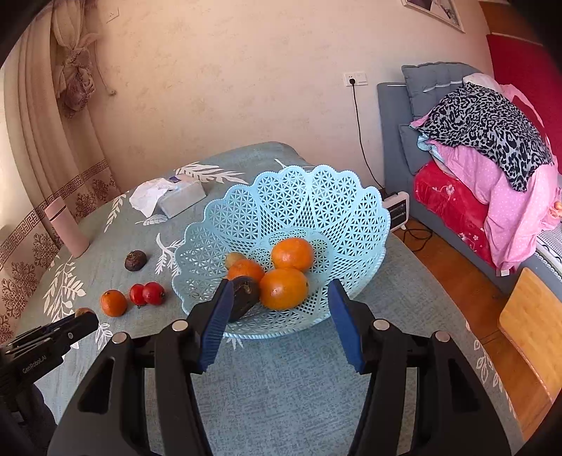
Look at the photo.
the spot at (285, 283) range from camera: 17.4 centimeters
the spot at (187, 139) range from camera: 100.5 centimeters
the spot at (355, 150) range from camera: 130.5 centimeters
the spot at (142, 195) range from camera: 38.4 centimeters
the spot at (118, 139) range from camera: 86.9 centimeters
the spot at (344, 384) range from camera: 12.0 centimeters
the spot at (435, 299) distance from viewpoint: 14.6 centimeters
